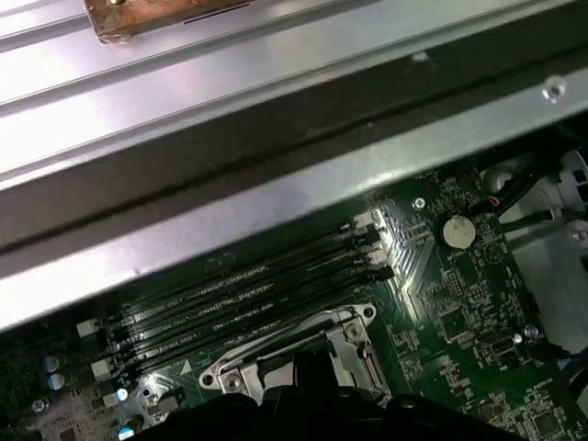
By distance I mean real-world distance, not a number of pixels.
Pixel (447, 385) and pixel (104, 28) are 0.29m apart.
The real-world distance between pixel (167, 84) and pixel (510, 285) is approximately 0.24m.
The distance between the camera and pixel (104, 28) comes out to 0.22m.
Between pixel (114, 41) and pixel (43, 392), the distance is 0.20m.
